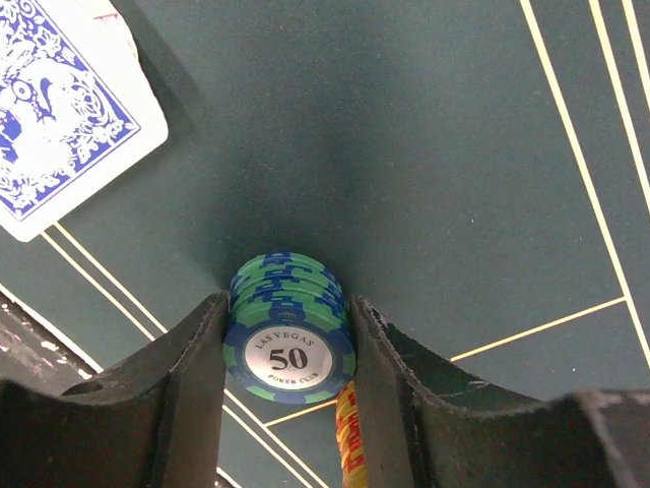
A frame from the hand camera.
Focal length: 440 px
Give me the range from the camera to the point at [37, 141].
110 millimetres
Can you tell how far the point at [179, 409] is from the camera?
76 millimetres
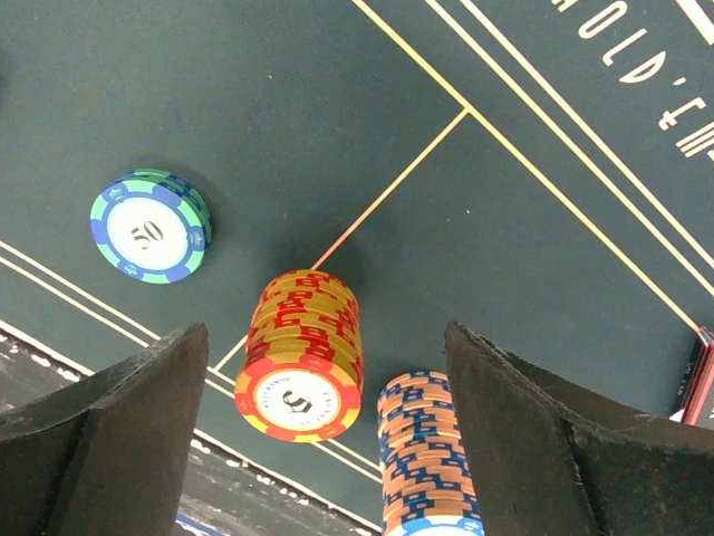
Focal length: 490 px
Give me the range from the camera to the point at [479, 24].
141 millimetres
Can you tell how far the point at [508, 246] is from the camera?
178 millimetres
